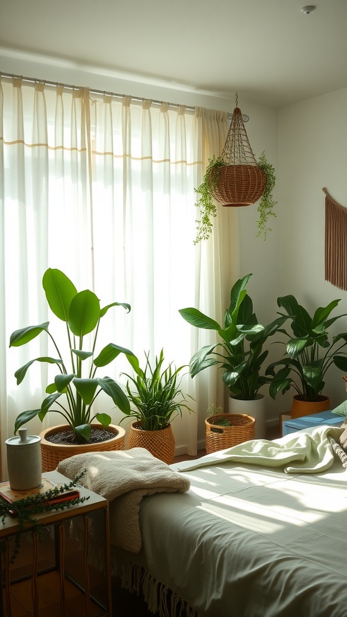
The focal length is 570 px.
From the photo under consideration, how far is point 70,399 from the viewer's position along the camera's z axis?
3740 millimetres

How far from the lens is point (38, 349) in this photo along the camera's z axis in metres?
3.86

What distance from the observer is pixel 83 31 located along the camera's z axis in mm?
3410

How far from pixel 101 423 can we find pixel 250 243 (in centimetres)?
228

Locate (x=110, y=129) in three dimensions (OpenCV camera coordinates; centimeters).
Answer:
(-45, -128, 410)

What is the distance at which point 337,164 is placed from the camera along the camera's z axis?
4715 millimetres

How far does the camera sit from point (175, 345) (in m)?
4.52

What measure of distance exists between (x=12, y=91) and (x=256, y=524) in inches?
119

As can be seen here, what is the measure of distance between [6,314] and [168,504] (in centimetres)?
196

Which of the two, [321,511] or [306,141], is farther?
[306,141]

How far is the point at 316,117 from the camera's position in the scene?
4867 mm

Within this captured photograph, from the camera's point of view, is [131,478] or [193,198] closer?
[131,478]

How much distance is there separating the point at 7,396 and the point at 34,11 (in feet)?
7.61

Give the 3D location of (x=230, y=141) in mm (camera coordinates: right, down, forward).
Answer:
(455, -1330, 4574)

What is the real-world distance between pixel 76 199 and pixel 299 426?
2.17m

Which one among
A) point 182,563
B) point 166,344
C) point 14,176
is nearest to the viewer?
point 182,563

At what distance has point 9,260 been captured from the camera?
147 inches

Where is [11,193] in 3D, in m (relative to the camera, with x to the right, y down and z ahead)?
(-1.06, -0.75, 3.74)

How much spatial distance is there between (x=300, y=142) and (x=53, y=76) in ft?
7.33

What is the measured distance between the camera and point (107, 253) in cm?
416

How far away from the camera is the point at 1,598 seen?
1.88 metres

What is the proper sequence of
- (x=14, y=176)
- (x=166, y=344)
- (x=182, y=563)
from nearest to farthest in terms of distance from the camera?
(x=182, y=563)
(x=14, y=176)
(x=166, y=344)

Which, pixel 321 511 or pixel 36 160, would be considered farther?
pixel 36 160
